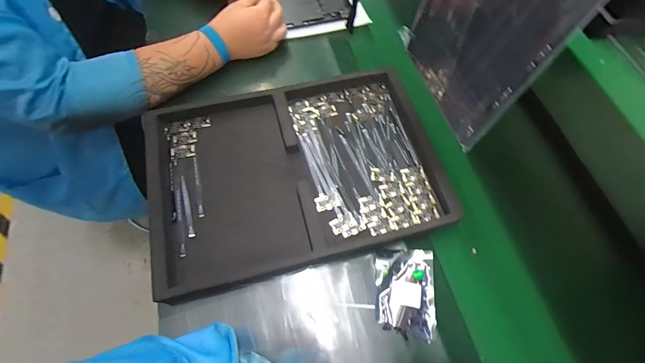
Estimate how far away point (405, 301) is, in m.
0.421
